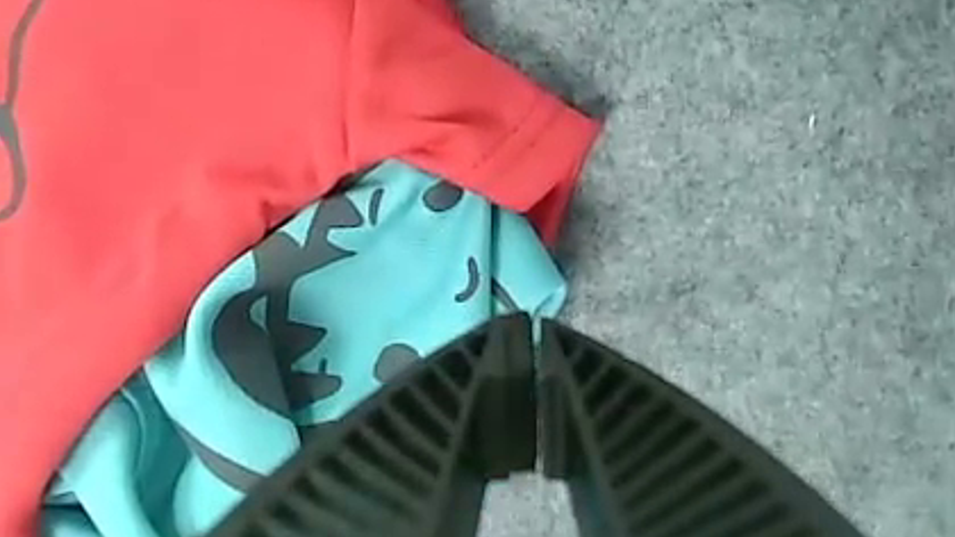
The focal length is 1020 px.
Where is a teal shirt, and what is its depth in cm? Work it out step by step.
Pixel: (349, 303)
Opposite edges: (42, 527), (505, 209)
Apparent size = √((505 − 42)² + (527 − 209)²) = 562 px
Actual size ≈ 12.1 cm
Depth = focal length × actual size ÷ apparent size = 1020 × 12.1 ÷ 562 = 22.0 cm
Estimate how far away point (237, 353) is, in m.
0.219
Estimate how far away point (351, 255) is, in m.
0.232
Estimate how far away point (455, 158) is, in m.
0.230
